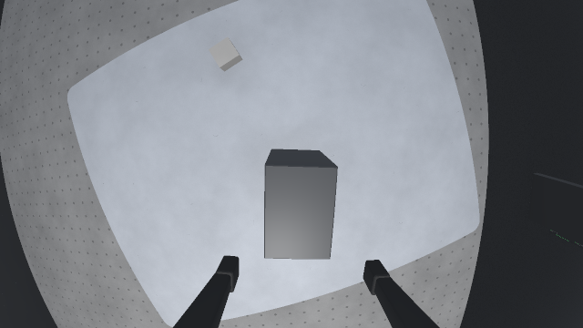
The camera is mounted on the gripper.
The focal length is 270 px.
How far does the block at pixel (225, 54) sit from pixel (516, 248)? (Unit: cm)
184.8 cm.

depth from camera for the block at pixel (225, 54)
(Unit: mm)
236 mm.

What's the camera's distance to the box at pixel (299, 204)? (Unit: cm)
18.3 cm.

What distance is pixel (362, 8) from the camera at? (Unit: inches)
9.9 in.

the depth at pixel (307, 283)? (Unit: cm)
30.1 cm.

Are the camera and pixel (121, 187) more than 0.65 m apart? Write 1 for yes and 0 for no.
0

